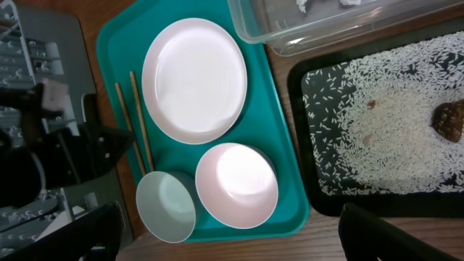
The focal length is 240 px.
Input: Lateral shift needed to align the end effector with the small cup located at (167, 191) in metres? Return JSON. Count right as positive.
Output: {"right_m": -0.12}
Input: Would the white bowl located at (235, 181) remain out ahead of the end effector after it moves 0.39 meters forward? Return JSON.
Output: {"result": false}
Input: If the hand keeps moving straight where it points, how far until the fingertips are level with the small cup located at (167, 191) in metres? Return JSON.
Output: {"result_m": 0.27}
